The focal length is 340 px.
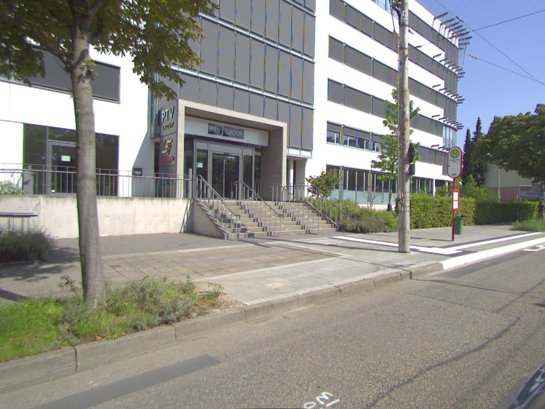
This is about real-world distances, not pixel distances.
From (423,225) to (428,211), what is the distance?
805mm

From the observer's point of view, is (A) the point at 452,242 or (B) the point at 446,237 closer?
(A) the point at 452,242

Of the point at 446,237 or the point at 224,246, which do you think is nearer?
the point at 224,246

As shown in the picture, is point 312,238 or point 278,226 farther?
point 278,226

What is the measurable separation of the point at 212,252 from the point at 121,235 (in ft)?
14.7

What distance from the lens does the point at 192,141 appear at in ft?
54.5

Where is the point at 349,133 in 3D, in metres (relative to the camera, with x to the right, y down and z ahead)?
(6.20, -5.44, 26.85)

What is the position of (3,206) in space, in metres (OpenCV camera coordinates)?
(-7.71, 0.04, 9.79)

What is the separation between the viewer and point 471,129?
72842 mm

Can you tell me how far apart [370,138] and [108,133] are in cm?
2063

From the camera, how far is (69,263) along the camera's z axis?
276 inches

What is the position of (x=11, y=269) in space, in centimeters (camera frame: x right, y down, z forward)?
(-493, 118, 646)

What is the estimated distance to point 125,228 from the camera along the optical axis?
11928 millimetres

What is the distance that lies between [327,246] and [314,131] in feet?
49.1

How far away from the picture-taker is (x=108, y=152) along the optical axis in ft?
67.3

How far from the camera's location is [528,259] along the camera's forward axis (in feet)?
31.5

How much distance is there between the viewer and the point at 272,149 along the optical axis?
19381 millimetres

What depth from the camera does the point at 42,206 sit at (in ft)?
34.0

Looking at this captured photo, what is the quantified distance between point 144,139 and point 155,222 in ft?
18.4

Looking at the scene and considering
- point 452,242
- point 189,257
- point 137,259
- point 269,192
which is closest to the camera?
point 137,259

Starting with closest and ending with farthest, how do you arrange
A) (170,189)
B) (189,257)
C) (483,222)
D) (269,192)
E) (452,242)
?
(189,257) < (452,242) < (170,189) < (269,192) < (483,222)

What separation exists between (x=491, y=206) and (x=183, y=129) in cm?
2219

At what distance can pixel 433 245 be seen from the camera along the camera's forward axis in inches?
434
